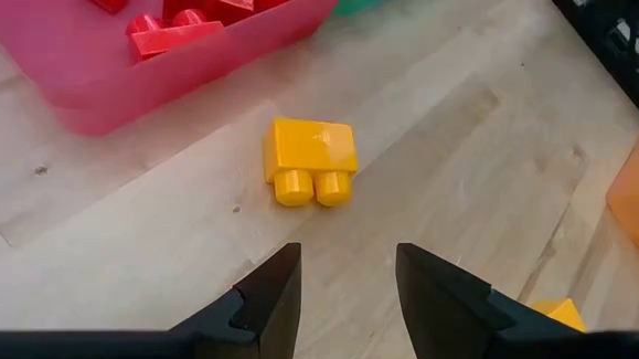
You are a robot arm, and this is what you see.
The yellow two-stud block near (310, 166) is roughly 6.9 centimetres across.
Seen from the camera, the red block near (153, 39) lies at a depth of 23.3 centimetres.
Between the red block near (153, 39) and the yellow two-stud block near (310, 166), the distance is 13.3 centimetres.
